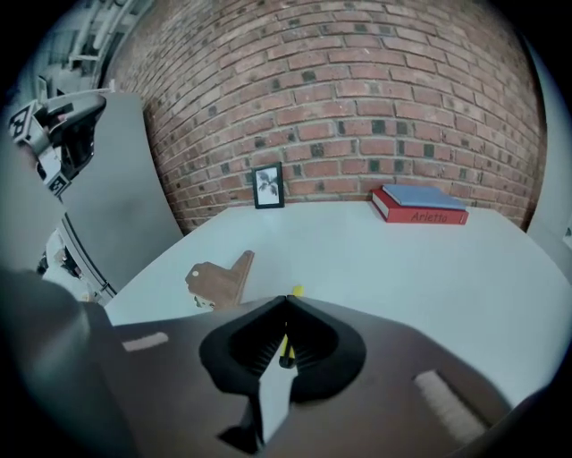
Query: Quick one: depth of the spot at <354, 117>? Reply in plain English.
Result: Its depth is about 30.5 centimetres.
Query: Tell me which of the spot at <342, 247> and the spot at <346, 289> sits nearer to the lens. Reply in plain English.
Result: The spot at <346, 289> sits closer.
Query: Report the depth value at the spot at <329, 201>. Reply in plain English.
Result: 45.3 centimetres or so.
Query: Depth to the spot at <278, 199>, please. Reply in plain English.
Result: Estimated at 46.4 centimetres.
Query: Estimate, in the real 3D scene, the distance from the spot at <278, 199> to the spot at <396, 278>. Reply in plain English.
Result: I get 39.9 centimetres.
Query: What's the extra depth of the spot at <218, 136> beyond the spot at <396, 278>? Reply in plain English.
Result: Roughly 27.8 centimetres farther from the camera.
